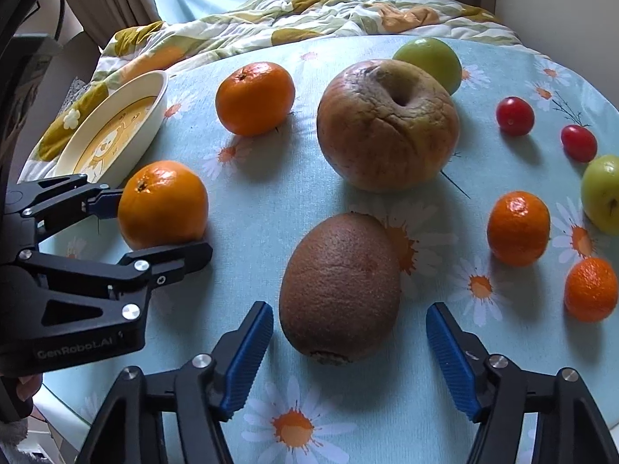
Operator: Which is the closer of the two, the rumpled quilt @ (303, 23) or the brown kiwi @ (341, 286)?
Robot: The brown kiwi
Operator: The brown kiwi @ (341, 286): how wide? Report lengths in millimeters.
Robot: Approximately 48 mm
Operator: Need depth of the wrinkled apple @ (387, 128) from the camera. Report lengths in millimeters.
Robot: Approximately 100 mm
